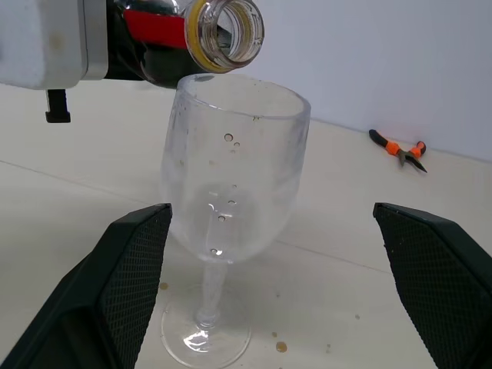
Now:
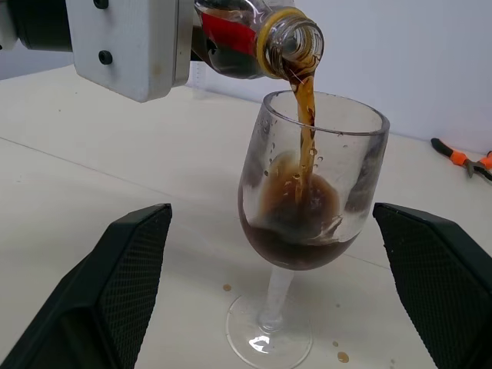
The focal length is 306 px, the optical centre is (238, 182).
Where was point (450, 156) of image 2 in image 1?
[385, 146]
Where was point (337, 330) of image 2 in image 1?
[276, 320]
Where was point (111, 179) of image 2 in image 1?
[34, 175]
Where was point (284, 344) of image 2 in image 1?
[222, 341]
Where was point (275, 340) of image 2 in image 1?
[213, 337]
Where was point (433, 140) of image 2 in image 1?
[370, 131]
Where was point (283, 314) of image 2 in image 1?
[221, 309]
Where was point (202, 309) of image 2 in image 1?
hidden
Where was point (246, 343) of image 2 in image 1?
[181, 343]
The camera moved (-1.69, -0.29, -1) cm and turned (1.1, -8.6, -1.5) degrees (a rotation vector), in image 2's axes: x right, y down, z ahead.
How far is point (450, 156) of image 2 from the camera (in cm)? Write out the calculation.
In image 1: (385, 146)
Lens distortion: small
With the camera's turn undone = (385, 146) rotated by (-1.1, 8.6, 1.5) degrees = (447, 154)
Disparity in x = 447 − 450 = -3 px, too small to triangulate
Estimated depth ≈ 54.4 cm
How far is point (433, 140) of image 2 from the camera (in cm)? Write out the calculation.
In image 1: (370, 131)
Lens distortion: small
With the camera's turn undone = (370, 131) rotated by (-1.1, 8.6, 1.5) degrees = (430, 137)
Disparity in x = 430 − 433 = -3 px, too small to triangulate
Estimated depth ≈ 58.1 cm
